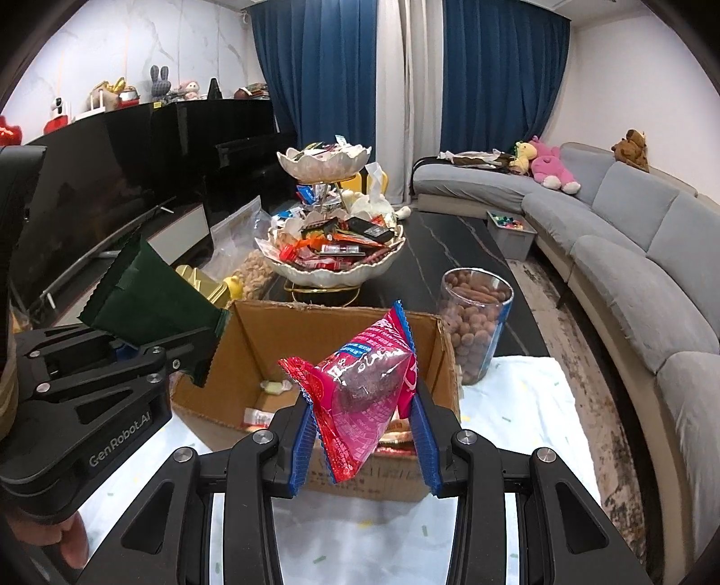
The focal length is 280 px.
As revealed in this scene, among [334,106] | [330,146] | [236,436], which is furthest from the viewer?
[334,106]

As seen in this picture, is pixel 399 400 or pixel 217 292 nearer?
pixel 399 400

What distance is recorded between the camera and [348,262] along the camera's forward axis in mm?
477

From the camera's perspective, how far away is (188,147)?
1.313 meters

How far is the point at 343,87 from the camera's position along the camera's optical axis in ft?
5.971

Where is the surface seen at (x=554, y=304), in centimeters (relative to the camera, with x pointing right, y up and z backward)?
(96.4, 2.6, -117.3)

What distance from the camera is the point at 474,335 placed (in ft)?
1.087

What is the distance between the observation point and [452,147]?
6.925 feet

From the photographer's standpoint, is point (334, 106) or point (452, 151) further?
point (452, 151)

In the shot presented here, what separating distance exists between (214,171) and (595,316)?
6.835 feet

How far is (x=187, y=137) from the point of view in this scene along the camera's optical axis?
125.8 cm

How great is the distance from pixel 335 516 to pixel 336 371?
0.246m

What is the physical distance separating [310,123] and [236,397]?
8.300 feet

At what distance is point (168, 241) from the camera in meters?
1.183

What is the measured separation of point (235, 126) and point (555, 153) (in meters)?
2.739

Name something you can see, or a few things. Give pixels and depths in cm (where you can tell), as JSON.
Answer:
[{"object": "tiered shell-shaped snack stand", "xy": [333, 266]}, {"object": "red packet", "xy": [365, 387], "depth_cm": 9.7}, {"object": "open cardboard box", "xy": [339, 339]}, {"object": "pale cloth", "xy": [518, 405], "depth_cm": 33.6}, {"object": "grey sectional sofa", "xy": [630, 252]}, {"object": "black piano", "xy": [135, 149]}]

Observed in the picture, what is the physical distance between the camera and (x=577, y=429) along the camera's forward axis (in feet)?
0.940

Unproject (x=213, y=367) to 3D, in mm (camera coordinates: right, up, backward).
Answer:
(-156, -60, -254)
